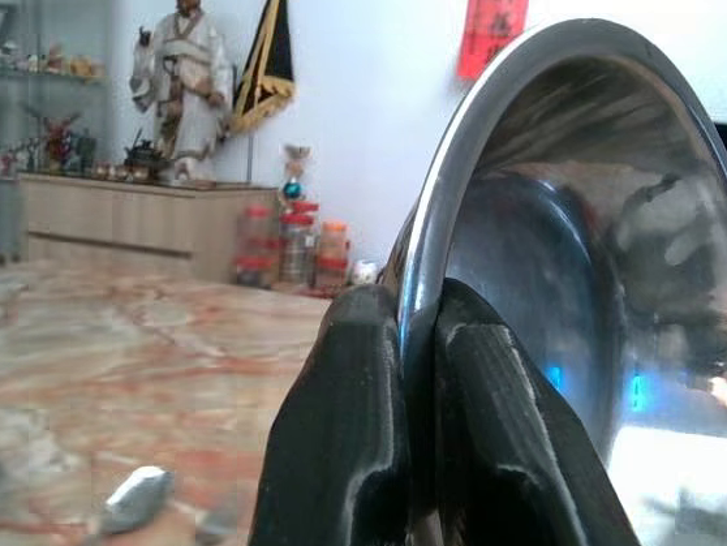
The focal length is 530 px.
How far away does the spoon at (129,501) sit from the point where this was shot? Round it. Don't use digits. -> Thirty-six centimetres
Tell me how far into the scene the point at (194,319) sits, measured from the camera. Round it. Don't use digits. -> Eighty centimetres
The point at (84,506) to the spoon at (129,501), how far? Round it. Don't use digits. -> Four centimetres
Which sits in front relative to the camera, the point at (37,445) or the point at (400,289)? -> The point at (400,289)
